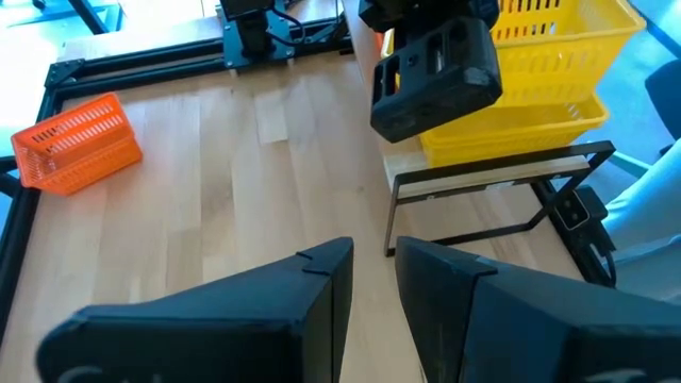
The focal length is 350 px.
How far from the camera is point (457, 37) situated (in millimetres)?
154

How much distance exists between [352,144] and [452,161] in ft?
0.88

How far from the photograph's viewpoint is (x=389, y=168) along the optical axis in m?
0.36

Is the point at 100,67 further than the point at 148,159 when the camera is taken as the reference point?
Yes

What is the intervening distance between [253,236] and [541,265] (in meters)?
0.39

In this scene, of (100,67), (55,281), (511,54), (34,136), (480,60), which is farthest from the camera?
(100,67)

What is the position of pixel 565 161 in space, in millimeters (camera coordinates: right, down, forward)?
(209, -31, 320)

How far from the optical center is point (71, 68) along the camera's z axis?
0.65 m

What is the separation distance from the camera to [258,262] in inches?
18.22

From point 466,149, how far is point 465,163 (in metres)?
0.02

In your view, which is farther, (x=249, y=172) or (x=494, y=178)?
(x=249, y=172)

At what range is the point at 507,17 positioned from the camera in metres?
0.34

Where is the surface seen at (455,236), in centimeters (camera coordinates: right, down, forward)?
(15.4, 5.8, 47.0)

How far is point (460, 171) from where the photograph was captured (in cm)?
31.2

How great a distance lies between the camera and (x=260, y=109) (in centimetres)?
60.9

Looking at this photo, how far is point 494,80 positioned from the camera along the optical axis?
0.468 ft

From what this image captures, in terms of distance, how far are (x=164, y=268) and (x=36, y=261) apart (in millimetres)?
187

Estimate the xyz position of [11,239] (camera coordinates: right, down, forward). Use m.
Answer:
(-0.465, 0.064, 0.477)

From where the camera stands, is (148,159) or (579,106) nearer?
(579,106)

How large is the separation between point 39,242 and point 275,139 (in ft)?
1.22

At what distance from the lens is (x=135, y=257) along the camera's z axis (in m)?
0.47

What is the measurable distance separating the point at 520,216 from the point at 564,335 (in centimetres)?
49.5

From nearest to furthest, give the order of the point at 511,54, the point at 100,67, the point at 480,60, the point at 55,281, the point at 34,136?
the point at 480,60, the point at 511,54, the point at 55,281, the point at 34,136, the point at 100,67
